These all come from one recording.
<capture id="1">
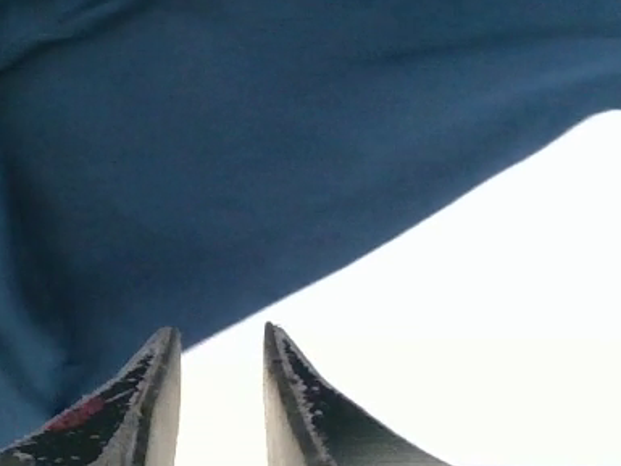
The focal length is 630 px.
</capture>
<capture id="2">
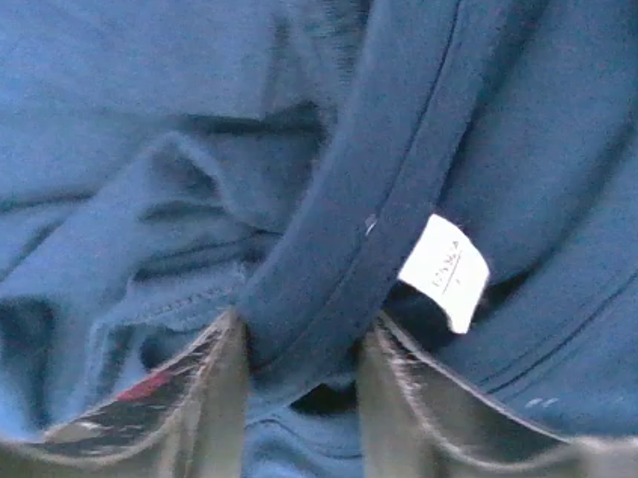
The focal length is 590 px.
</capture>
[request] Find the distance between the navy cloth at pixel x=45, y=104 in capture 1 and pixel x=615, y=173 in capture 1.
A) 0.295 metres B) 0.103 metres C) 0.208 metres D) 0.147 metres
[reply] C) 0.208 metres
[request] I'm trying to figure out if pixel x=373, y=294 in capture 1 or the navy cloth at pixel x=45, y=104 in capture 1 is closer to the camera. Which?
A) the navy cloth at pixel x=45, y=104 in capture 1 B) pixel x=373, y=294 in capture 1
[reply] A) the navy cloth at pixel x=45, y=104 in capture 1
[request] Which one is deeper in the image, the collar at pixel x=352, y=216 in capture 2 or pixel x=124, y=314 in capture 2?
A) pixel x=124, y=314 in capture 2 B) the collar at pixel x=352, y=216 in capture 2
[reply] A) pixel x=124, y=314 in capture 2
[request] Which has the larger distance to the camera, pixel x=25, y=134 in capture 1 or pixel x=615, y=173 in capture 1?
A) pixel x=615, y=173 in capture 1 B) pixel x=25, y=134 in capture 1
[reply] A) pixel x=615, y=173 in capture 1
